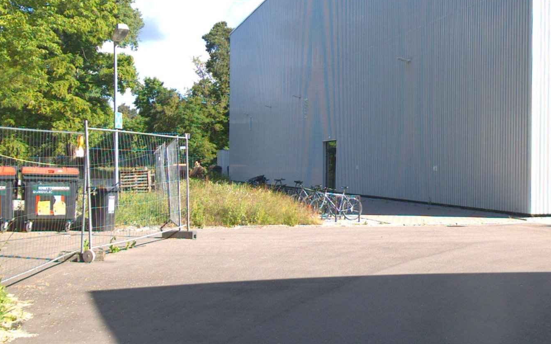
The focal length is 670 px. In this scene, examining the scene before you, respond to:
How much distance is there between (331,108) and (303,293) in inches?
1241

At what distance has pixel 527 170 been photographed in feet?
69.0

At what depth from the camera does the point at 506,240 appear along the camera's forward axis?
1382 cm

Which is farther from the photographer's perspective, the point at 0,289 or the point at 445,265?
the point at 445,265

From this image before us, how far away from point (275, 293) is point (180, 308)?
122 cm

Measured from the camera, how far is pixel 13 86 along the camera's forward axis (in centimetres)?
2374

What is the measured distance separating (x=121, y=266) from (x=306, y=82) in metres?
34.4

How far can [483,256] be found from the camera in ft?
37.0

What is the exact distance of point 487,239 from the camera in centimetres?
1392

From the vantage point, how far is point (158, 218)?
699 inches

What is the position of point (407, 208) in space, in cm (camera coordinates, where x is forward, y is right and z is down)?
(2532, 508, 135)

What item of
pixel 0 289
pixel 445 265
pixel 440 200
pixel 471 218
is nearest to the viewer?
pixel 0 289

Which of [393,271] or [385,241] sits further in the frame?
[385,241]

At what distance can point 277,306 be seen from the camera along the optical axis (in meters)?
7.08

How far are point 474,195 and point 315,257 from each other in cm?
1471

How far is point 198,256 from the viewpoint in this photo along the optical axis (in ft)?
36.0

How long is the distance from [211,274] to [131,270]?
1241mm

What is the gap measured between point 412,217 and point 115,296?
47.8 ft

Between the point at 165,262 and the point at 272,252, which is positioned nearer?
the point at 165,262

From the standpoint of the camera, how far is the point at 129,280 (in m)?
8.94

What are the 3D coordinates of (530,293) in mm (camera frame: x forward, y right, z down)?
(8204, 3196, 1449)

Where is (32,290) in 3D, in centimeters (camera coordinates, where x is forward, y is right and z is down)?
(836, -298, 140)

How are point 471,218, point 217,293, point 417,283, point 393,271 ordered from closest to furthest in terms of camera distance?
point 217,293, point 417,283, point 393,271, point 471,218
